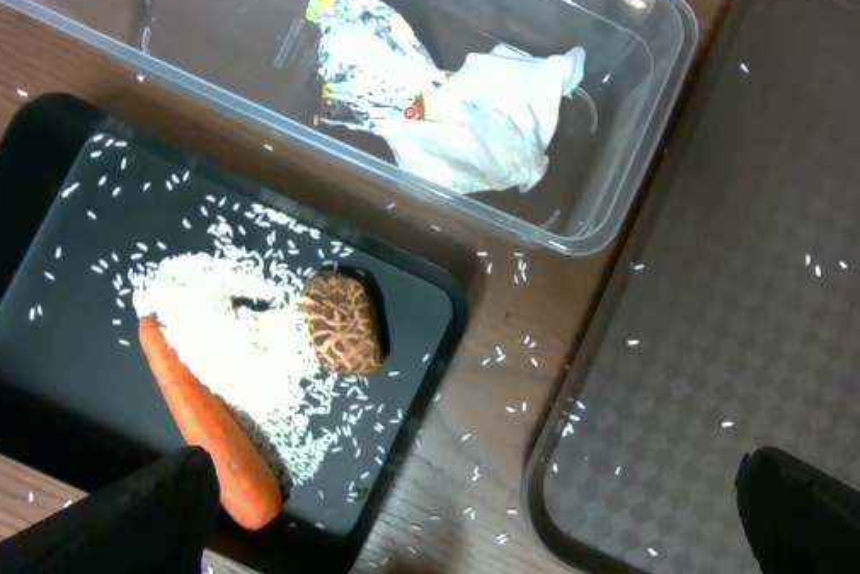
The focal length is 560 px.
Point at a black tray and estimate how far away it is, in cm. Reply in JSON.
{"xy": [48, 394], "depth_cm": 32.9}
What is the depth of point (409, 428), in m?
0.335
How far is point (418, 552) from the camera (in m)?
0.334
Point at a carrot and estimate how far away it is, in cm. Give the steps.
Location: (212, 431)
Edges: (139, 327), (268, 519)
Size in the image = √((268 − 139)² + (519 − 327)²) = 231 px
Real size ≈ 13.8 cm
Depth = focal length × real size / size in the image = 560 × 13.8 / 231 = 33.5 cm
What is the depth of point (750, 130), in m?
0.349
